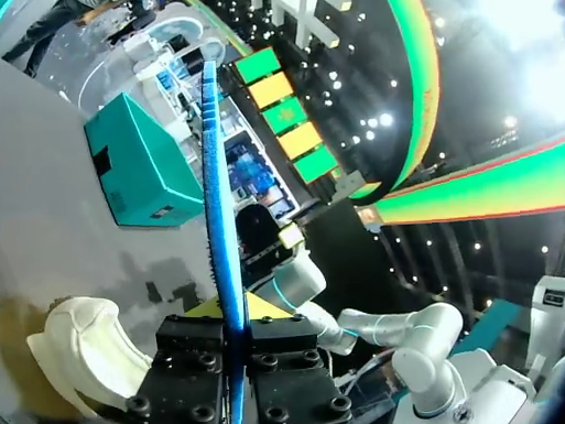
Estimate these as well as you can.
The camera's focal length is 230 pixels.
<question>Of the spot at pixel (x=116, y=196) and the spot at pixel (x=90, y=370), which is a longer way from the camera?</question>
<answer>The more distant is the spot at pixel (x=116, y=196).</answer>
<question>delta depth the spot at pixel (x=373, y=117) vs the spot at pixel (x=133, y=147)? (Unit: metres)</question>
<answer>It's 4.653 m farther away.</answer>
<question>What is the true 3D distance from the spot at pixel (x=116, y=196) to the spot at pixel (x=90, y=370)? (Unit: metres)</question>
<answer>0.391 m</answer>
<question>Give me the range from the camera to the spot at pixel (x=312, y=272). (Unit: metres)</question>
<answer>Roughly 0.470 m from the viewpoint.</answer>
